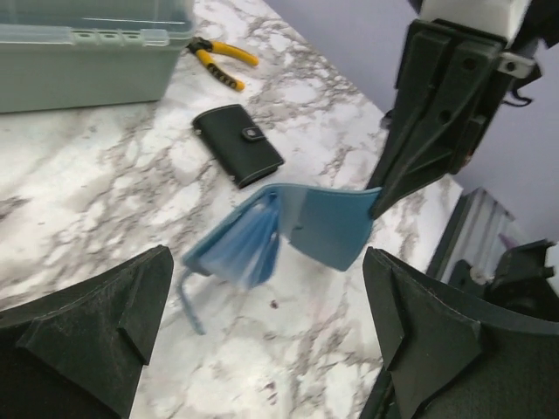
1. I'm aiming for the card holder at (327, 224): left or right from here?
Right, no doubt.
2. How far does the hand need to go straight ahead to be even with the strap at (190, 305)?
Roughly 0.062 meters ahead of the tips.
3. Which direction and how far sideways to align the fingertips with the black wallet at (237, 144)?
Best guess: 0.049 meters to the left.
